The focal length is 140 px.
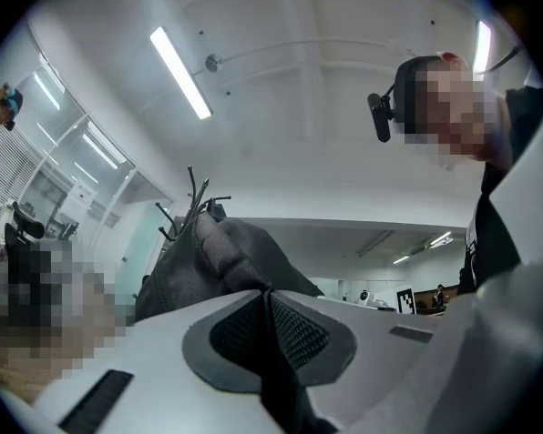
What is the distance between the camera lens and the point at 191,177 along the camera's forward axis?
584 mm

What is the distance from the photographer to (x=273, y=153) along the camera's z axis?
2.66 m

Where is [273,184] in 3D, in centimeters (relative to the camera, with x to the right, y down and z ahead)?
(3.9, -54.1, 223.4)

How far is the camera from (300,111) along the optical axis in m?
1.96

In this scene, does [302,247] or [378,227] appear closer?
[378,227]

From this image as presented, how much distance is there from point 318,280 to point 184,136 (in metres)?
7.39

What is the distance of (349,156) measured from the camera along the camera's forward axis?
2.24 metres

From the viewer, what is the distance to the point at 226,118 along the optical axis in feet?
7.03

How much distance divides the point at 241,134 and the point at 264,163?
2.393ft

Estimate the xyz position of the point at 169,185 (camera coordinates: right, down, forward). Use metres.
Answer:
(-1.917, -0.630, 2.212)

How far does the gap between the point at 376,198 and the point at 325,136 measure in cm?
141.3

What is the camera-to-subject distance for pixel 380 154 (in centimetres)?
213.3

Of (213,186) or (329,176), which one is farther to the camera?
(213,186)

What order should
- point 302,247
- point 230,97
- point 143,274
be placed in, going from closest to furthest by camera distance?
point 143,274
point 230,97
point 302,247

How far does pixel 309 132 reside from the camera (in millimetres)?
2251

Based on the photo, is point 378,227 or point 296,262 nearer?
point 378,227

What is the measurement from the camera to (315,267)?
5895 millimetres

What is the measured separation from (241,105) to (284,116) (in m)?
0.75

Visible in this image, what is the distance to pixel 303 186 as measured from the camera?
209.0 cm

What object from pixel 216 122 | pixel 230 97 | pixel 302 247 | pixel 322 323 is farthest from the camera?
pixel 302 247

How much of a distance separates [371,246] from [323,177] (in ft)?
15.19

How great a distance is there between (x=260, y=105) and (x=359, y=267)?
691.0 cm

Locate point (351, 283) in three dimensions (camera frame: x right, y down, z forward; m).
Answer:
(3.923, 3.196, 5.795)
